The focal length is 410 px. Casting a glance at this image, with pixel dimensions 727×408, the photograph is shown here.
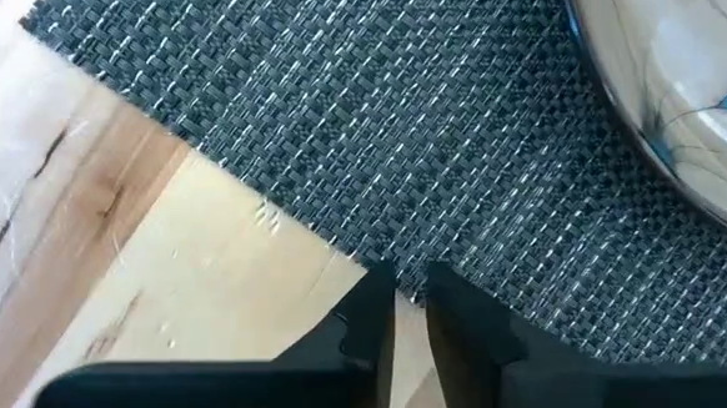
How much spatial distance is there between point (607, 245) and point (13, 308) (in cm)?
17.5

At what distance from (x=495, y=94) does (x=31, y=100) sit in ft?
0.42

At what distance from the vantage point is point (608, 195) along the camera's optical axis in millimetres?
124

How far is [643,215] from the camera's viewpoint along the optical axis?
12.4 centimetres

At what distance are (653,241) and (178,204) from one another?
0.15 m

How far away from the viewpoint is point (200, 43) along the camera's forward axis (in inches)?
4.30

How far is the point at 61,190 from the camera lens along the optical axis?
0.364 ft

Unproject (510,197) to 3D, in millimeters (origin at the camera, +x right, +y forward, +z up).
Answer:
(45, 123, 2)

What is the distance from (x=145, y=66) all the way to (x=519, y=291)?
0.13 metres

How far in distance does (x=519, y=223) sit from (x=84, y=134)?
0.416 ft

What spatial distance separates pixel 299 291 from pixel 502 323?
0.07 meters

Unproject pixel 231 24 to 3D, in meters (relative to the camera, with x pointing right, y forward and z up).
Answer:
(-0.036, 0.110, 0.049)

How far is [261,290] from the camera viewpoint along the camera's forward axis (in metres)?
0.12

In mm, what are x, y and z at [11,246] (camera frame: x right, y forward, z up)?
(-96, 111, -12)

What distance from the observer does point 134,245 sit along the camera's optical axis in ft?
0.38

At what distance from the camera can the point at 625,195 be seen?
0.12 metres

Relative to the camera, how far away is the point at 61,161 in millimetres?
110

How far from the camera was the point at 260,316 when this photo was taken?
0.399ft
